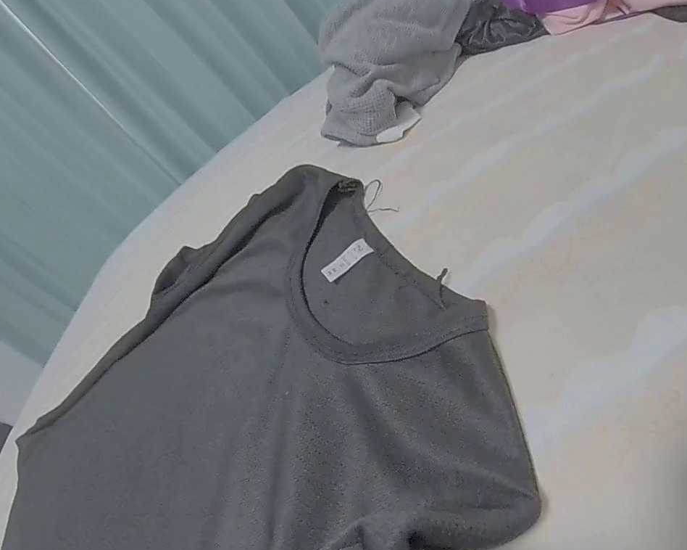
For this image, determine the depth of point (660, 428). Report lengths in mm. Use a full sentence. Answer: Point (660, 428) lies at roughly 79 millimetres from the camera.
Which one is more in the foreground, point (332, 136) or point (111, 296)? Use a full sentence. Answer: Weighing point (332, 136) against point (111, 296) for camera distance, the nearer is point (332, 136).
Estimate the distance from the camera to point (491, 301). Report lengths in mm. Use a full sentence. Answer: Along the camera's viewing axis, point (491, 301) is 149 millimetres out.
